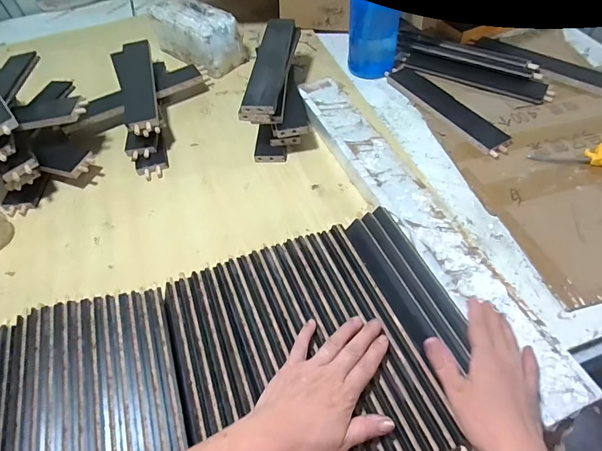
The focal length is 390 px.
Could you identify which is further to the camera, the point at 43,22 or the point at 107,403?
the point at 43,22

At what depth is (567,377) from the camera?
1.380ft

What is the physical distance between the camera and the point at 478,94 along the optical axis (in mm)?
798

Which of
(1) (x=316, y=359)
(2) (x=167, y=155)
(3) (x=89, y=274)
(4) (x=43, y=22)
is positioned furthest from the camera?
(4) (x=43, y=22)

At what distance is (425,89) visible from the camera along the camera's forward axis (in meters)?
0.816

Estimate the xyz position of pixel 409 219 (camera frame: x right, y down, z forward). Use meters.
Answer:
(0.156, -0.009, 0.561)

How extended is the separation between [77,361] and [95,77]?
0.651 meters

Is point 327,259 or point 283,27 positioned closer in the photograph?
point 327,259

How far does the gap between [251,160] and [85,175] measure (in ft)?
0.982

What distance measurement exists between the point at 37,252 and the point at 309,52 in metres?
0.696

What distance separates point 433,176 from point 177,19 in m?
0.642

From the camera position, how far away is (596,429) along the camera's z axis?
116.8 cm

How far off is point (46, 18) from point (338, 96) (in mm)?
970

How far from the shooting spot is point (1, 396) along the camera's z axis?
450 mm

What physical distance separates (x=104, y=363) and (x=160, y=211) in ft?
0.916

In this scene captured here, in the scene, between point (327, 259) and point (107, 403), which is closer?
point (107, 403)

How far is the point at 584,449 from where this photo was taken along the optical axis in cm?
116.9

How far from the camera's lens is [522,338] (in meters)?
0.446

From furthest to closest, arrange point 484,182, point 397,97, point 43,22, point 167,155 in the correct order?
point 43,22
point 397,97
point 167,155
point 484,182

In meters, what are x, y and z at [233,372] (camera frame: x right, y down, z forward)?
(-0.075, 0.165, 0.436)

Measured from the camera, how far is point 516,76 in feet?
2.611

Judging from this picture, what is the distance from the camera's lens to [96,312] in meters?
0.488

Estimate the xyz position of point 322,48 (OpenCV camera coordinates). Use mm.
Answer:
(52, -427, 938)
